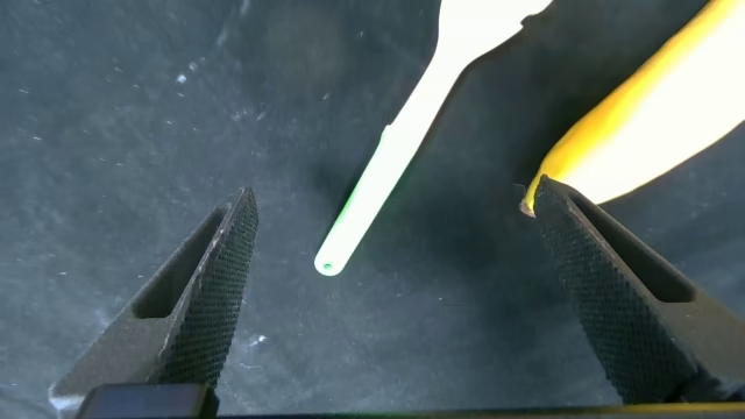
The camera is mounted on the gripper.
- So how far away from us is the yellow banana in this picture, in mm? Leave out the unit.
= 121
